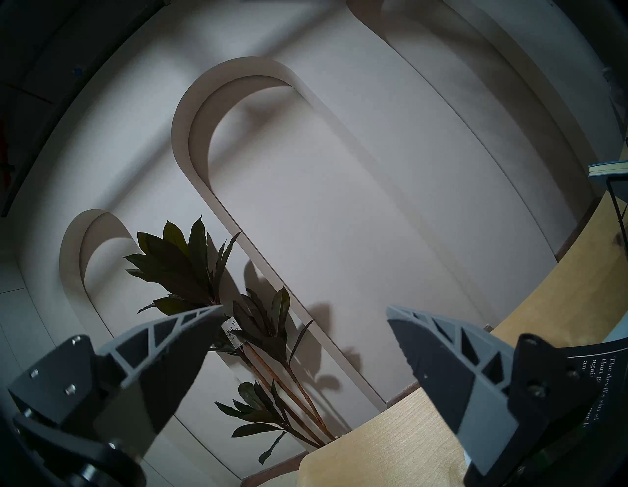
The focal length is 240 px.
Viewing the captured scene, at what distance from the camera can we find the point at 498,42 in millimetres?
1145

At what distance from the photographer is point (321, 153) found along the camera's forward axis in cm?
135.7

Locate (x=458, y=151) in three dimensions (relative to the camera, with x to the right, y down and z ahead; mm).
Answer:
(748, -454, 1106)

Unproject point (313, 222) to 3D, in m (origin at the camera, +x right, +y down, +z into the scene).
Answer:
(0.025, -0.111, 1.380)

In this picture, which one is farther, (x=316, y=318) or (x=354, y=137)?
(x=316, y=318)

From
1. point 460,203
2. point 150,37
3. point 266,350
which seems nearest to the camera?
point 266,350

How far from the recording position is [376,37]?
111.7 cm

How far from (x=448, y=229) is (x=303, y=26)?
1338mm

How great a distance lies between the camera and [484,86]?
124.9 cm

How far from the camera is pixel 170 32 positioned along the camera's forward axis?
1.225 m

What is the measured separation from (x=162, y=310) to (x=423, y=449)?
99.9 cm

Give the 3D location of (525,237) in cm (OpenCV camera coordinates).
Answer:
(113.7, -2.2, 108.5)

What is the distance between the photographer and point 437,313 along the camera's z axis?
132.6 centimetres

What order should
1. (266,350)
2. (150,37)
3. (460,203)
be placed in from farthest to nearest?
1. (150,37)
2. (460,203)
3. (266,350)

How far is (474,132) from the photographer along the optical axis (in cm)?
127.3

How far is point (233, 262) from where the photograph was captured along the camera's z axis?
4.029ft

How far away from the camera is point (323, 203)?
4.491 ft

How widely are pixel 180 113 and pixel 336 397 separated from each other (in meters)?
1.819

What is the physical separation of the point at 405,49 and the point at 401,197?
96.4cm

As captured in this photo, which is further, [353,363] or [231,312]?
[353,363]

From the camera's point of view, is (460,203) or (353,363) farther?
(353,363)

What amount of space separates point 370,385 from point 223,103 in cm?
196.3

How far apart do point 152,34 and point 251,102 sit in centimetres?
88.7
